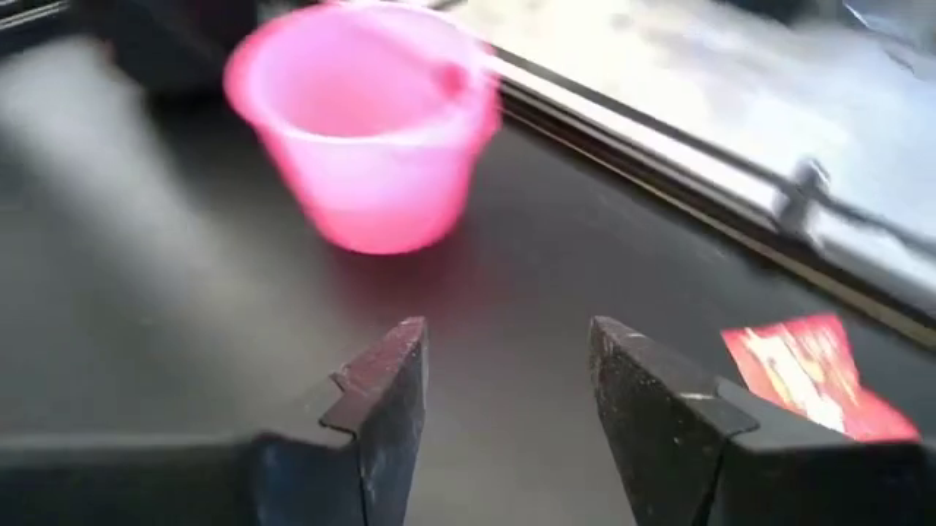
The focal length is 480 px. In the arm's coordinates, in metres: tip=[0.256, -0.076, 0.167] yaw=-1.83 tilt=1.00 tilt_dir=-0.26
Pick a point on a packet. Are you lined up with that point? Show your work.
Packet: pixel (803, 374)
Going straight down, the gripper lands at: (487, 498)
Gap right in the image ≈ 0.200 m
Gap up in the image ≈ 0.070 m
Image right, in the arm's axes = (cos(yaw), sin(yaw)) = (cos(-1.83), sin(-1.83)) = (-0.256, -0.967)
Image up, in the arm's axes = (-sin(yaw), cos(yaw)) = (0.967, -0.256)
Move = gap right × image right + gap up × image up = 0.200 × (-0.256, -0.967) + 0.070 × (0.967, -0.256) = (0.016, -0.211) m
Goal = tip + move = (0.256, -0.076) + (0.016, -0.211) = (0.272, -0.287) m
Distance to move = √(0.016² + (-0.211)²) = 0.212 m
Lined up (within 0.02 m)? 0.212 ≥ 0.02, so no
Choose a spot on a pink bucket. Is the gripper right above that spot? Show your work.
Pink bucket: pixel (367, 123)
Going straight down, the gripper lands at: (487, 498)
Gap right in the image ≈ -0.086 m
Gap up in the image ≈ 0.253 m
Image right, in the arm's axes = (cos(yaw), sin(yaw)) = (cos(-1.83), sin(-1.83)) = (-0.256, -0.967)
Image up, in the arm's axes = (-sin(yaw), cos(yaw)) = (0.967, -0.256)
Move = gap right × image right + gap up × image up = -0.086 × (-0.256, -0.967) + 0.253 × (0.967, -0.256) = (0.267, 0.018) m
Goal = tip + move = (0.256, -0.076) + (0.267, 0.018) = (0.523, -0.058) m
Distance to move = √(0.267² + 0.018²) = 0.268 m
Lined up (within 0.02 m)? 0.268 ≥ 0.02, so no
